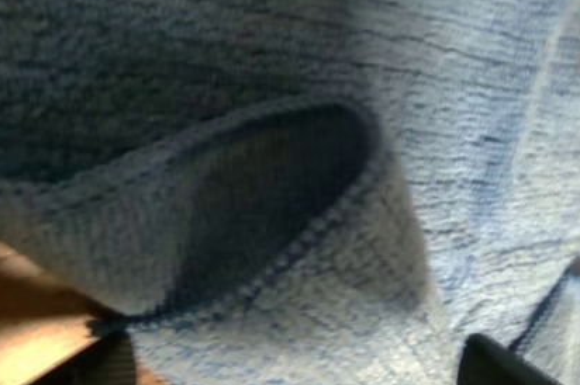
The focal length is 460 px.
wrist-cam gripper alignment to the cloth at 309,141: Right 0.5 cm, then up 3.7 cm
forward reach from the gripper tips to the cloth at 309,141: 2.9 cm
